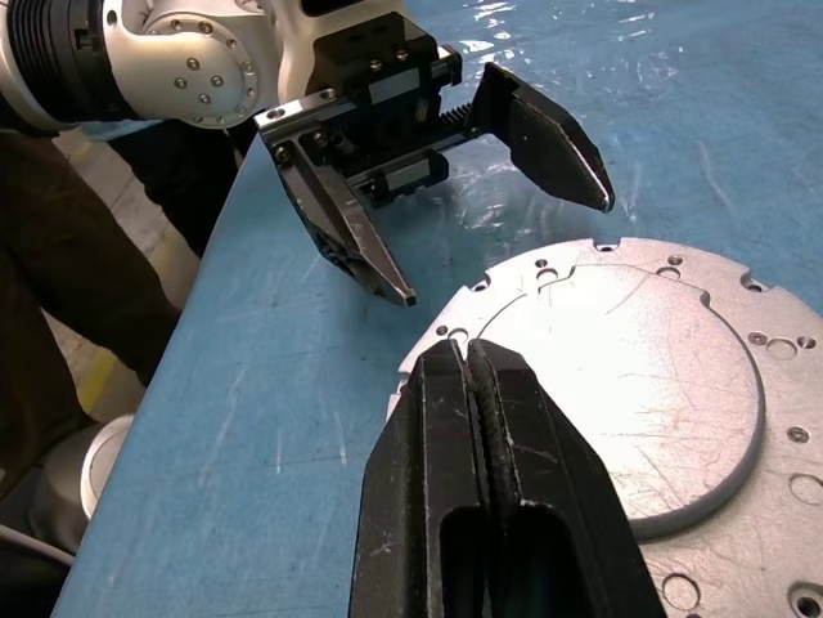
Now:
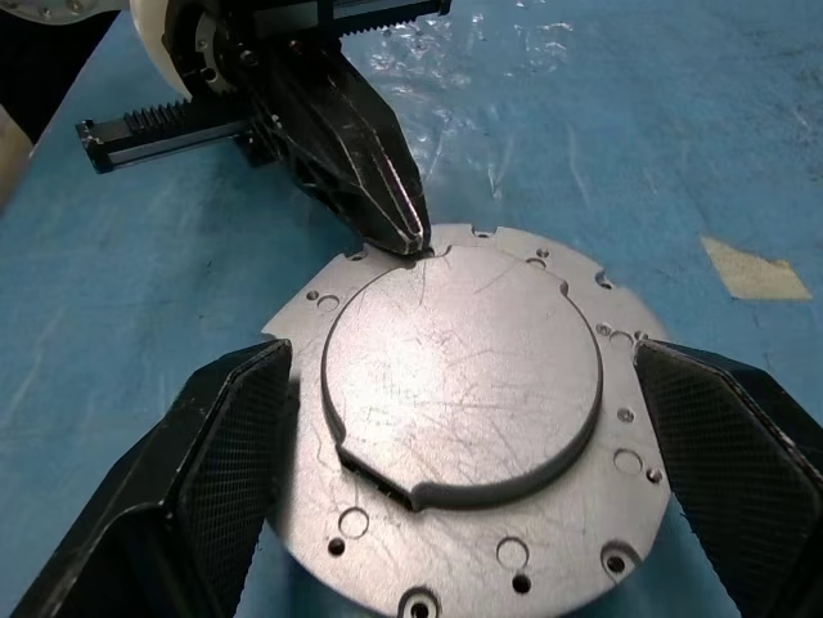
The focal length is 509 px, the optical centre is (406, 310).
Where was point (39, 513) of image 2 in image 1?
[248, 535]
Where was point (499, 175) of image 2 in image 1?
[632, 200]
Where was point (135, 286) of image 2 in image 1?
[305, 336]
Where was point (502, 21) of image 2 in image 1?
[607, 57]
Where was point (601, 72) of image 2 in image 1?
[724, 85]
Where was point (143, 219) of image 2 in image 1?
[304, 279]
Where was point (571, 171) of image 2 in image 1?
[709, 184]
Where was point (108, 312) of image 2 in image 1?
[285, 360]
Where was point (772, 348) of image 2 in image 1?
out of view
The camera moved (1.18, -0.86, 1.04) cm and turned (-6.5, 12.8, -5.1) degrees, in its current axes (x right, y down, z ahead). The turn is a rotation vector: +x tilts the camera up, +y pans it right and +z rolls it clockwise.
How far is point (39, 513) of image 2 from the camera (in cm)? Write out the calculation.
Same point in image 1: (248, 535)
Lens distortion: small
Corrected for the turn = (248, 535) rotated by (6.5, -12.8, 5.1) degrees = (103, 468)
Disparity in x = 103 - 39 = 64 px
Pixels from centre = 103 - 406 = -303 px
Depth = (focal length * move right - pixels from centre * move ahead) / disparity = (509 * 1.18 - (-303) * 1.04) / 64 = (600.62 - (-315.12)) / 64 = 915.74 / 64 = 14.3 cm
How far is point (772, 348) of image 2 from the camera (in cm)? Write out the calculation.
Same point in image 1: out of view, so can't triangulate
Estimated depth: about 15.3 cm
